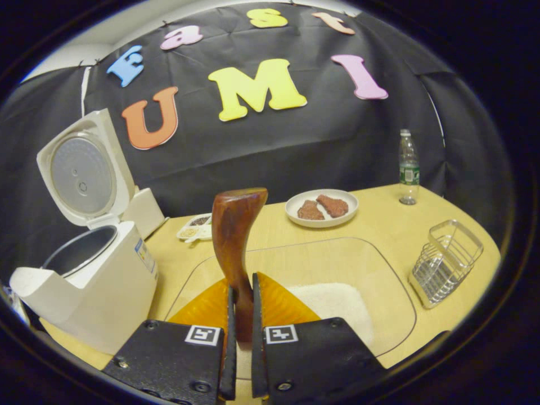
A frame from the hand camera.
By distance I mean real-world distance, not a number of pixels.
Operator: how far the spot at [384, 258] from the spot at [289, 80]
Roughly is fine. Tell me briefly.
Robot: Roughly 728 millimetres.
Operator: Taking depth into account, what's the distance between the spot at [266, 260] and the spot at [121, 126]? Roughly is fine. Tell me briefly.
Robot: Roughly 890 millimetres in a straight line.
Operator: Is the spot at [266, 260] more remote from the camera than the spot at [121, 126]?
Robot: no
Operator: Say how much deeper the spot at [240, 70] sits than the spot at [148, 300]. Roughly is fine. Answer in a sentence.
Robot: The spot at [240, 70] sits 343 millimetres further back.
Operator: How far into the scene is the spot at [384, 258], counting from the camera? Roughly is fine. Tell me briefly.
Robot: Depth: 261 millimetres.
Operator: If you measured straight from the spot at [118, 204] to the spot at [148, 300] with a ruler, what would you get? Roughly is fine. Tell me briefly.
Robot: Approximately 195 millimetres.
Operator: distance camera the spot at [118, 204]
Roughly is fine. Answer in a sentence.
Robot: It's about 232 millimetres away.
